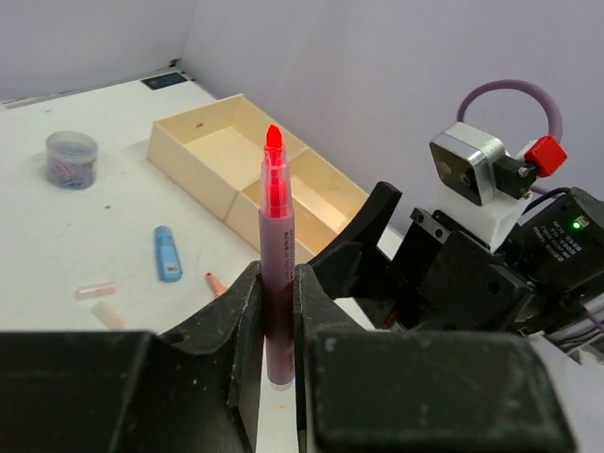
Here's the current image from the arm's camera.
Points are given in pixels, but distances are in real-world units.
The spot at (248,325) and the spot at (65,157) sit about 475 mm from each other.
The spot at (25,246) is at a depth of 416 mm.
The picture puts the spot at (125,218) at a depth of 500 mm.
